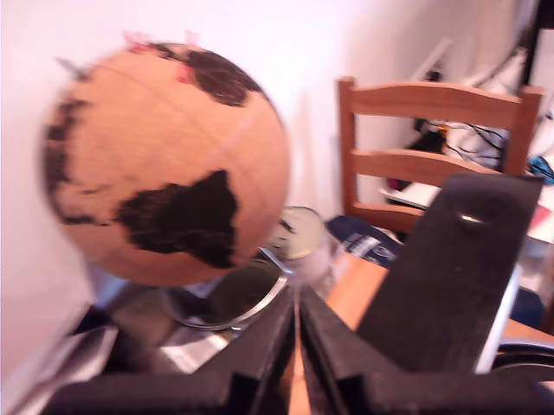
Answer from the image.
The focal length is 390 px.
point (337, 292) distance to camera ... 60.1 centimetres
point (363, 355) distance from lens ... 8.5 centimetres
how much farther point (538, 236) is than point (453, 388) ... 99.9 centimetres
